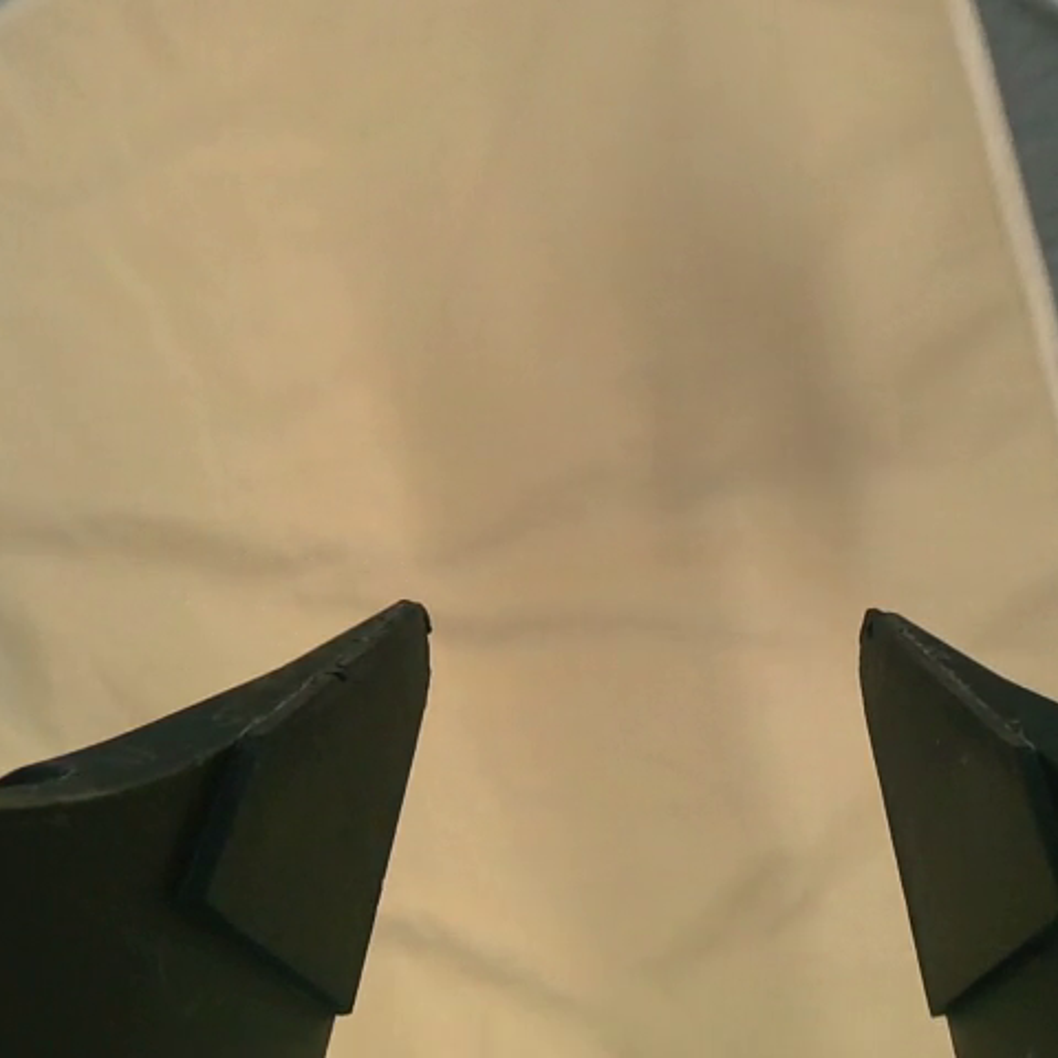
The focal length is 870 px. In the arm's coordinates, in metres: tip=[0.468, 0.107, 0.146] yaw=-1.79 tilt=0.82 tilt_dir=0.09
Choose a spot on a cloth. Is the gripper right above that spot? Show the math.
Cloth: pixel (616, 331)
Going straight down, the gripper lands at: (776, 546)
Gap right in the image ≈ -0.053 m
Gap up in the image ≈ 0.067 m
Image right, in the arm's axes = (cos(yaw), sin(yaw)) = (cos(-1.79), sin(-1.79)) = (-0.217, -0.976)
Image up, in the arm's axes = (-sin(yaw), cos(yaw)) = (0.976, -0.217)
Move = gap right * image right + gap up * image up = -0.053 * (-0.217, -0.976) + 0.067 * (0.976, -0.217) = (0.077, 0.037) m
Goal = tip + move = (0.468, 0.107) + (0.077, 0.037) = (0.545, 0.144) m
Distance to move = sqrt(0.077^2 + 0.037^2) = 0.085 m
Lined up (within 0.02 m)? 0.085 >= 0.02, so no
